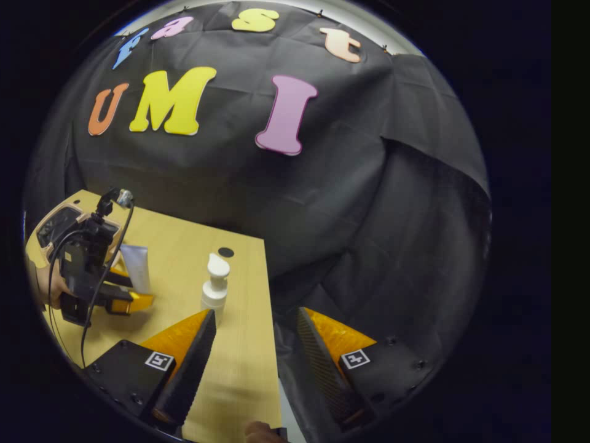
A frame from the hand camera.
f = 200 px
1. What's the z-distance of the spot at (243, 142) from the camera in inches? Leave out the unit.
22.1
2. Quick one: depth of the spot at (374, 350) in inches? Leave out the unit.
2.8
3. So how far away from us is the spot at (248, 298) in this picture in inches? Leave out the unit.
18.0
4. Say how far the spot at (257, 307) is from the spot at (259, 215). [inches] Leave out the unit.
15.6
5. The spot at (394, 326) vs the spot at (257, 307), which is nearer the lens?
spot at (257, 307)
